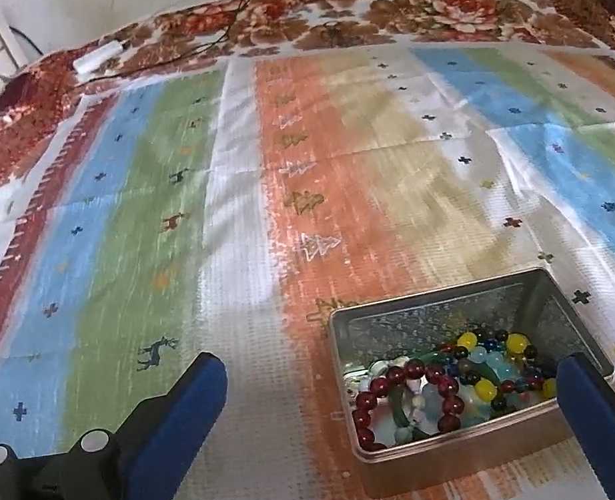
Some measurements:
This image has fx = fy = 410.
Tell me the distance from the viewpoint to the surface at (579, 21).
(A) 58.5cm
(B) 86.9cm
(B) 86.9cm
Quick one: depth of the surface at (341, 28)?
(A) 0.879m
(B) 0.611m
(A) 0.879m
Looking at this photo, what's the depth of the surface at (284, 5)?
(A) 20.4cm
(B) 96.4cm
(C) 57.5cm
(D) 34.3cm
(B) 96.4cm
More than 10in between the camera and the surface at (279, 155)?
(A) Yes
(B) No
(A) Yes
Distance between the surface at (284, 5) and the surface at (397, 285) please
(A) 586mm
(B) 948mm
(B) 948mm
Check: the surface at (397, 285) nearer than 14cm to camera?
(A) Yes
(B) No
(B) No
